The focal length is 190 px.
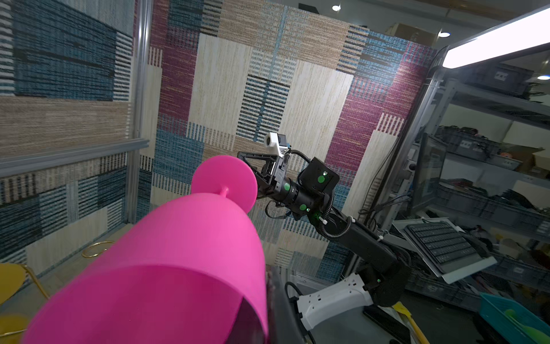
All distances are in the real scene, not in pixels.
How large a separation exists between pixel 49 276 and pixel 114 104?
1.800 feet

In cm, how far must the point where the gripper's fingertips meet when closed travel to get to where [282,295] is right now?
2.3

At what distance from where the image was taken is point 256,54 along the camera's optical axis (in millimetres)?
679

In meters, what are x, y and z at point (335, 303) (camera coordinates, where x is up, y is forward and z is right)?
(-0.336, 0.505, 0.188)

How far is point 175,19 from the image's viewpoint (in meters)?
0.695

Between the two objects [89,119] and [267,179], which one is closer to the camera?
[267,179]

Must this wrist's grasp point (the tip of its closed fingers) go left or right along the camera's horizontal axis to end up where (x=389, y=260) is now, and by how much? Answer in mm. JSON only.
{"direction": "right", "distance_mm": 302}

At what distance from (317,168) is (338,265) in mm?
647

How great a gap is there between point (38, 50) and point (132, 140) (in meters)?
0.323

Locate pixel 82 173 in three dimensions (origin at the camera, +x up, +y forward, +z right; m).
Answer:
(-0.022, 0.654, -0.617)

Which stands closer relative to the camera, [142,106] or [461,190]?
[142,106]

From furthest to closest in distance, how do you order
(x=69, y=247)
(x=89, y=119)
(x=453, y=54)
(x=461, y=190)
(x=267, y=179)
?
(x=461, y=190) → (x=69, y=247) → (x=89, y=119) → (x=453, y=54) → (x=267, y=179)

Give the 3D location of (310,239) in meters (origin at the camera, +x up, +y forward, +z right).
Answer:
(-0.297, 0.840, 0.203)

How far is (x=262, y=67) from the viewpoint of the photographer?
27.04 inches

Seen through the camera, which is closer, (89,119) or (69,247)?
(89,119)

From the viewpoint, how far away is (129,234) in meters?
0.067

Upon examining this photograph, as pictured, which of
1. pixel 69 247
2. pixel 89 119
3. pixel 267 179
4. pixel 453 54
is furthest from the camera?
pixel 69 247

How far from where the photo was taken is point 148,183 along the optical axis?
0.876 m

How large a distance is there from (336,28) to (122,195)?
1046mm

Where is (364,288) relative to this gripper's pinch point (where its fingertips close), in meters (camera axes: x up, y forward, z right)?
(-0.243, 0.402, 0.260)

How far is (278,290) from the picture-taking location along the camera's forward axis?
0.246ft

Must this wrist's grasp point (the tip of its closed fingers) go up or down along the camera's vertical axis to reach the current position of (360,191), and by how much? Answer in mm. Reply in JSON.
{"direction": "down", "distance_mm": 40}

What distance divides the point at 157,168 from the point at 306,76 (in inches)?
28.06

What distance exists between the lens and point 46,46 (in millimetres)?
466

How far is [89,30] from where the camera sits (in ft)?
1.798

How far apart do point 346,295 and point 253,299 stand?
56.6 centimetres

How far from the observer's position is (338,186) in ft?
2.516
